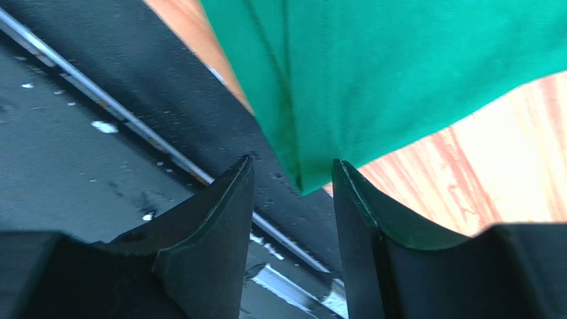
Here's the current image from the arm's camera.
When the black base rail at (x=39, y=93) is moved to the green hem at (x=311, y=170), does it go right or left in the photo?
Answer: right
Compared to the green hem at (x=311, y=170), is the black base rail at (x=39, y=93) down or up on screen?
Answer: up
